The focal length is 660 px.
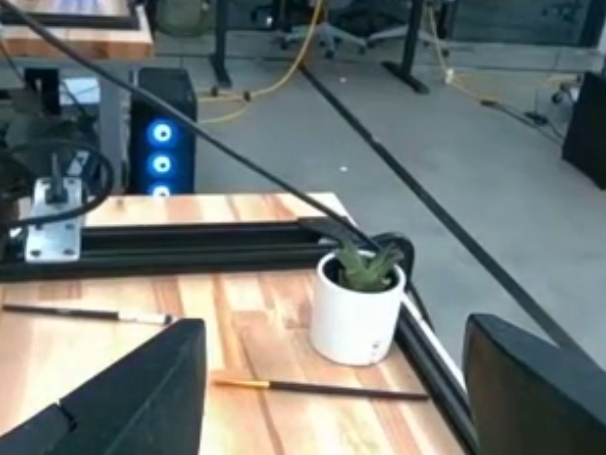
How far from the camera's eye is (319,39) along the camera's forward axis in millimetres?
5049

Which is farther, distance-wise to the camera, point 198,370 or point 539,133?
point 539,133

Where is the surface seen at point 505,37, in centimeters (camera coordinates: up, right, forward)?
(150.9, 160.3, 533.3)

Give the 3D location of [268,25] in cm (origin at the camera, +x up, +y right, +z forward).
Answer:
(151.6, -26.5, 500.5)

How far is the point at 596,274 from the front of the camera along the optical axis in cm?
254.9

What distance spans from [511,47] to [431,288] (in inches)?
142.15

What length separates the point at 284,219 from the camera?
798mm

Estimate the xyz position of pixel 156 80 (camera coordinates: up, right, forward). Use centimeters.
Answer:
(53.2, -53.5, 240.2)

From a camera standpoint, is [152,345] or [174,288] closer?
[152,345]

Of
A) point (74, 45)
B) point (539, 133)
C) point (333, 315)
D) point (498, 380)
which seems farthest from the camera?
point (539, 133)

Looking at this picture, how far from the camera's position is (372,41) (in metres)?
5.086

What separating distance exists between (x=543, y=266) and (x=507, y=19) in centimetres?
330.4

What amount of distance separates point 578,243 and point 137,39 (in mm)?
2023

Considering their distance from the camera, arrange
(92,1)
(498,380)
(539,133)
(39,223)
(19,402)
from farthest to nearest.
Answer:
1. (539,133)
2. (92,1)
3. (39,223)
4. (19,402)
5. (498,380)

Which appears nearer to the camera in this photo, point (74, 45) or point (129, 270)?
point (129, 270)

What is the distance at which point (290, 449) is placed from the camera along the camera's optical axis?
48.0cm

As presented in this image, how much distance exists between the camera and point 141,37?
5.029ft

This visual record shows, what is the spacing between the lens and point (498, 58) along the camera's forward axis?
5226 millimetres

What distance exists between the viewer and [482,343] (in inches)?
3.97

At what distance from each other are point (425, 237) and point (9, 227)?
2185 mm

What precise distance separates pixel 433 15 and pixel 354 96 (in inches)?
49.78

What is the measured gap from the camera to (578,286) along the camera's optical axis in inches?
96.61

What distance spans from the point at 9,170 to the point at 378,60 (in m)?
4.794
